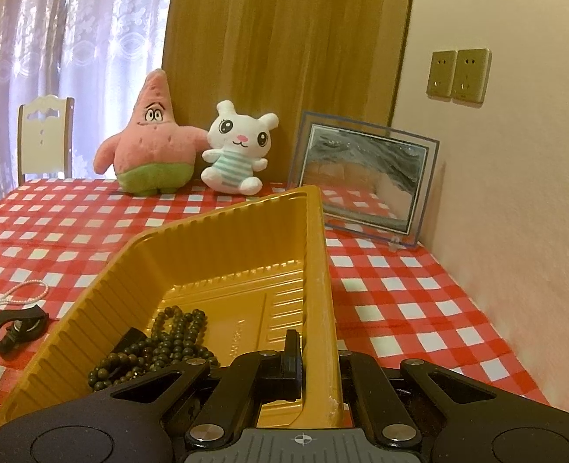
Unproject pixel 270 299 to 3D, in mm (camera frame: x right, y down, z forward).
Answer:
(-11, 53, 254)

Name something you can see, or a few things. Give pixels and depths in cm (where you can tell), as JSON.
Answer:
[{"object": "yellow plastic tray", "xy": [216, 219], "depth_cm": 29.2}, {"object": "dark bead necklace", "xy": [168, 342]}, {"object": "pink starfish plush", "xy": [150, 145], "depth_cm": 53.6}, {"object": "white bunny plush", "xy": [238, 149], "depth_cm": 58.8}]

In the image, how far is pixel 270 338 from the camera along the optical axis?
0.702 ft

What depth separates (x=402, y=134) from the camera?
46.7cm

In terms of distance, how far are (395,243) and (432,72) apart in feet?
1.054

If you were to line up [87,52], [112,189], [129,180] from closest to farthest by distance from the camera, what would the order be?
[129,180]
[112,189]
[87,52]

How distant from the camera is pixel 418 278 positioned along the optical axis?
0.415 meters

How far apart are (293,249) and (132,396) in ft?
0.757

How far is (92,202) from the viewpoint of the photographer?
21.38 inches

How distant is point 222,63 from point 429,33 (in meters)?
0.411

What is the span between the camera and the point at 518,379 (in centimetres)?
24.4

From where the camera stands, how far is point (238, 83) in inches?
24.46

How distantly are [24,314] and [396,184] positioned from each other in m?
0.516

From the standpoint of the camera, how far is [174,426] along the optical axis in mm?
61

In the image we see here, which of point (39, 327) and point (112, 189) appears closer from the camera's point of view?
point (39, 327)

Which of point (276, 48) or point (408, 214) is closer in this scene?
point (408, 214)

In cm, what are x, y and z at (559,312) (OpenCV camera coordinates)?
(27.0, 7.3, 23.1)

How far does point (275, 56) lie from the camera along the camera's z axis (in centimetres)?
60.4
